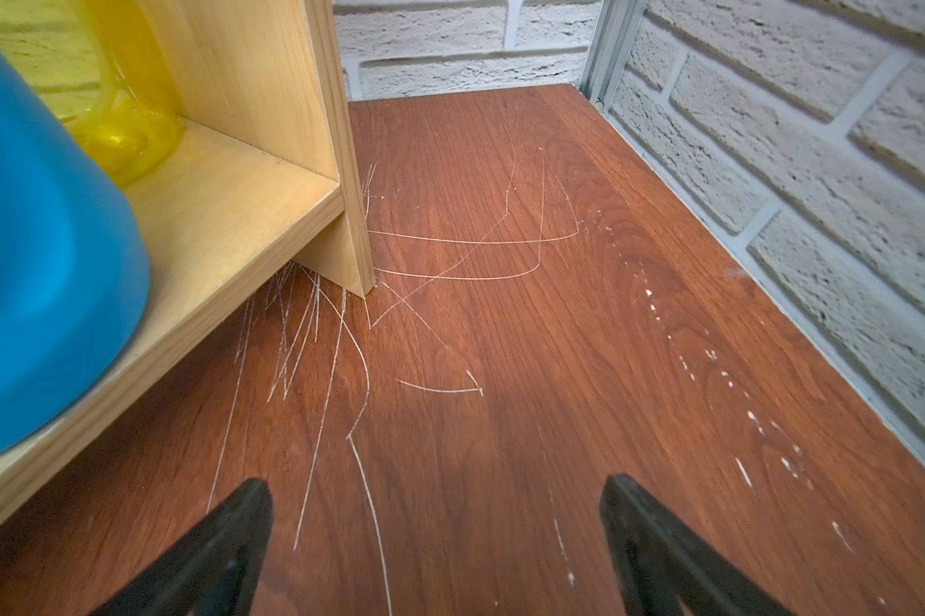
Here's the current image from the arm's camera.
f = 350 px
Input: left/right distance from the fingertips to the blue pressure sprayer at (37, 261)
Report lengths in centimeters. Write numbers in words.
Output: Left: nine centimetres
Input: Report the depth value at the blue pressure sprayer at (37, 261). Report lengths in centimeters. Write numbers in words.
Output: Eight centimetres
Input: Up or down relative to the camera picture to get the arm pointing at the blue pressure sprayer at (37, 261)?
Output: Up
